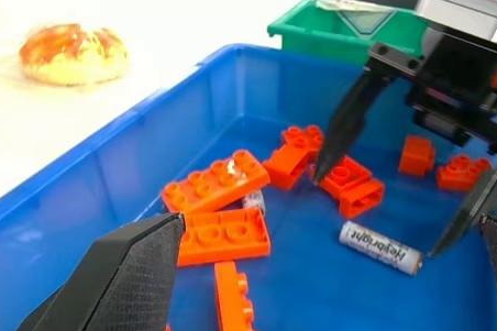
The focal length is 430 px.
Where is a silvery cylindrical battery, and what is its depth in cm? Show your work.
Position in the image: (389, 252)
Endpoints: (342, 229), (420, 265)
Apparent span = sqrt((420 - 342)^2 + (265 - 229)^2) = 86 px
Real span: about 4.6 cm
Depth = focal length * real span / apparent span = 430 * 4.6 / 86 = 23.0 cm
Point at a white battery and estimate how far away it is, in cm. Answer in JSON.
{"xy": [255, 198], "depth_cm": 25.9}
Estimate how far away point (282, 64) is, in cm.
32.9
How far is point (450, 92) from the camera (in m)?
0.224
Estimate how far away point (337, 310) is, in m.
0.215
